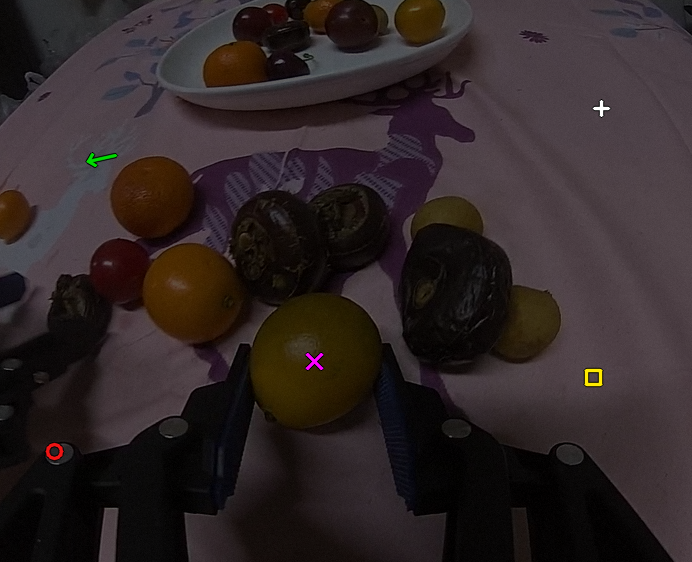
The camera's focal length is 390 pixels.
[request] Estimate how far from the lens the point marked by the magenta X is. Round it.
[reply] 0.10 metres
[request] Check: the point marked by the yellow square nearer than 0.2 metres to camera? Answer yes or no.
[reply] yes
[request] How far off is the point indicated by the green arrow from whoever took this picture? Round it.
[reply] 0.25 metres
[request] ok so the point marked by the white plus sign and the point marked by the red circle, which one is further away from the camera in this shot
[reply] the point marked by the white plus sign
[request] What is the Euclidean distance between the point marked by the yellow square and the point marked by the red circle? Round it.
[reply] 0.15 metres
